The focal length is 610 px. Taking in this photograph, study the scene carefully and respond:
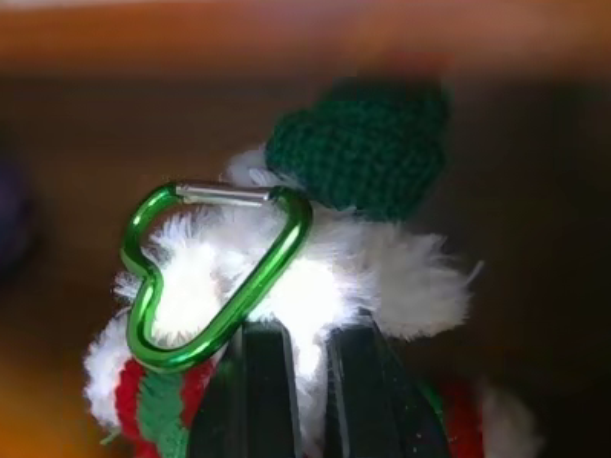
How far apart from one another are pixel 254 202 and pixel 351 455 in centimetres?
5.1

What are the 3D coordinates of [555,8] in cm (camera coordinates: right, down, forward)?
(3.4, -3.0, 8.8)

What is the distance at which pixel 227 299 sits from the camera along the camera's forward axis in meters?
0.109

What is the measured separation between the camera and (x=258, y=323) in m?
0.098

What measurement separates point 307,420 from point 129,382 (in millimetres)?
43

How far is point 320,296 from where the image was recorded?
0.103m

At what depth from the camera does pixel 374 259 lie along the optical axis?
0.355ft

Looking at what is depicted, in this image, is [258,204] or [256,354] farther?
[258,204]

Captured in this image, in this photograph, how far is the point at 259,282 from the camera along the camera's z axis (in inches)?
3.93

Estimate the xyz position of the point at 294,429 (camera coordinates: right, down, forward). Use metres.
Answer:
(-0.001, 0.026, 0.078)

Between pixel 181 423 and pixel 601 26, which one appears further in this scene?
pixel 181 423

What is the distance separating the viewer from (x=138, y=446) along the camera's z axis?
0.389ft

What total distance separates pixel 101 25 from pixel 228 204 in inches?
1.68

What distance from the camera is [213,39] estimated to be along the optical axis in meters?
0.107

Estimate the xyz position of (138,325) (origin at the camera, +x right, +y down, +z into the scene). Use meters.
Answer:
(-0.031, 0.018, 0.111)

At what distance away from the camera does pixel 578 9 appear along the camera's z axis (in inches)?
3.45

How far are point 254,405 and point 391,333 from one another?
0.038 m

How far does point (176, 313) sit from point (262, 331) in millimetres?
25

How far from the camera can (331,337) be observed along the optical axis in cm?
9.8

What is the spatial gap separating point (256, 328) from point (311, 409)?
1.6 centimetres
